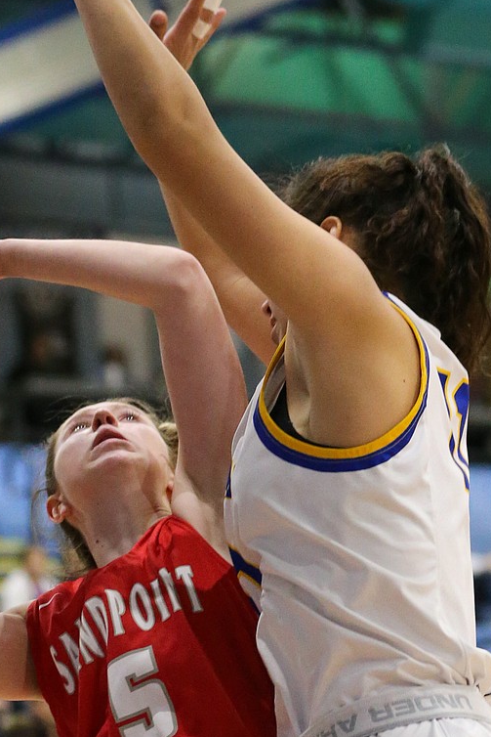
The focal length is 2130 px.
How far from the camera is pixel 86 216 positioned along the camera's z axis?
69.6 feet

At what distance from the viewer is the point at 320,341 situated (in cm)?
262

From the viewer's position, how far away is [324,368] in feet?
8.67

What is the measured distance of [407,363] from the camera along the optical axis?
8.88 feet

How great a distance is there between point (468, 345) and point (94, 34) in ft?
2.18

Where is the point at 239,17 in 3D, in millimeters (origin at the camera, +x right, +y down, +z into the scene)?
(-39, -2212, 13724)

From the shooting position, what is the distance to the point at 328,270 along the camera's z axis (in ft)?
8.54

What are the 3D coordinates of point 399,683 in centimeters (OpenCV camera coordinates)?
(19, 40, 266)

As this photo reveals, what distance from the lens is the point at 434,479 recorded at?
2730 mm

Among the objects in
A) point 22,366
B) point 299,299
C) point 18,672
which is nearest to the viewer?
point 299,299

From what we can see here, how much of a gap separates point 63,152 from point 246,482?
59.6 ft

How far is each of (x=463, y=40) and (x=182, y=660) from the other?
15.2 m

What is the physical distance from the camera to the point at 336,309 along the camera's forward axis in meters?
2.61

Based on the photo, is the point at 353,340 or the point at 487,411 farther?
the point at 487,411

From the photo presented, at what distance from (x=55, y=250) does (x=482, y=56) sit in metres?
15.0

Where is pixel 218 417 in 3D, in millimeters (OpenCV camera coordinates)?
(-41, 73, 3177)

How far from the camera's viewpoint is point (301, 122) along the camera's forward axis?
60.9ft

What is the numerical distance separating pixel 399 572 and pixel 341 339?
0.98 feet

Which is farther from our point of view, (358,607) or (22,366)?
(22,366)

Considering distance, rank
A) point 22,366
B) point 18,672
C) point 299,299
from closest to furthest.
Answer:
point 299,299
point 18,672
point 22,366

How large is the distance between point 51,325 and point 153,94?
18052 mm

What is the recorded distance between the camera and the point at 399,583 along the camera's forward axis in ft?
8.69

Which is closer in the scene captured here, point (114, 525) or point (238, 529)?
point (238, 529)
